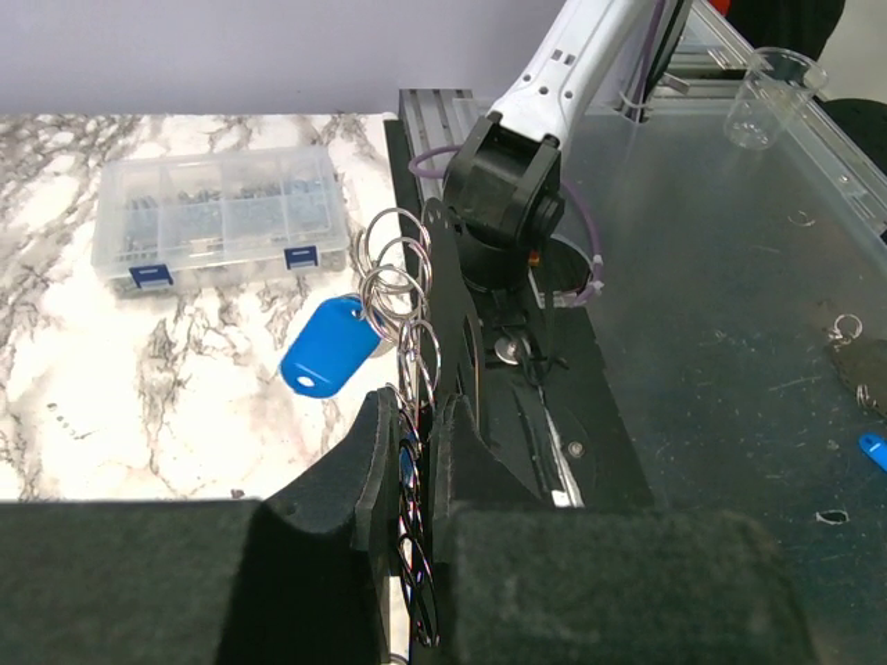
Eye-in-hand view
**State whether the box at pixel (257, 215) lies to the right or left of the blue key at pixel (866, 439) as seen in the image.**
Left

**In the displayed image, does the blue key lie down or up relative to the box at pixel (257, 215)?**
Down

